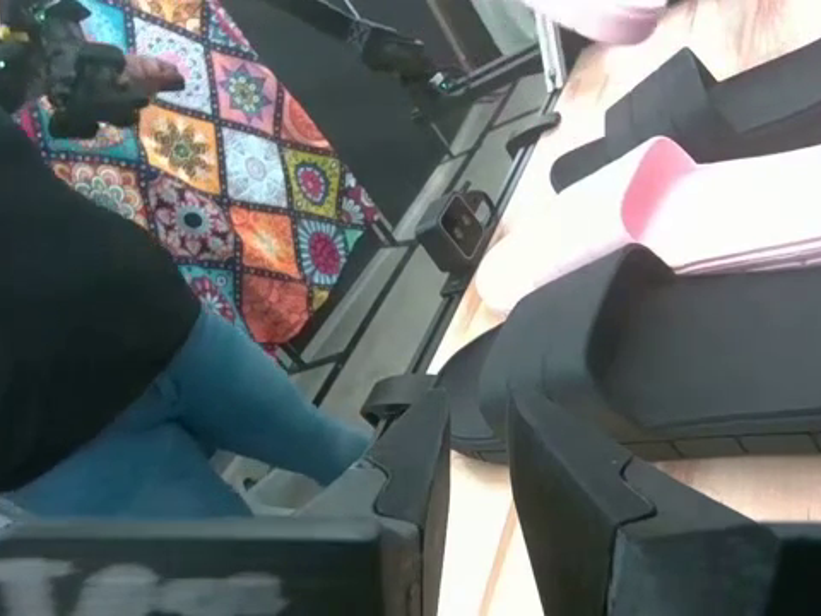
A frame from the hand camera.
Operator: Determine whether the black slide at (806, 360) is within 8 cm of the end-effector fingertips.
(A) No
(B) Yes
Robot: A
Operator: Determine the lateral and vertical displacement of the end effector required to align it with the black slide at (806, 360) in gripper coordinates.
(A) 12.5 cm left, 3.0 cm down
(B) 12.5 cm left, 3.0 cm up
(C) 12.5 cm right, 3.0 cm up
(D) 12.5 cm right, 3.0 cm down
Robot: D
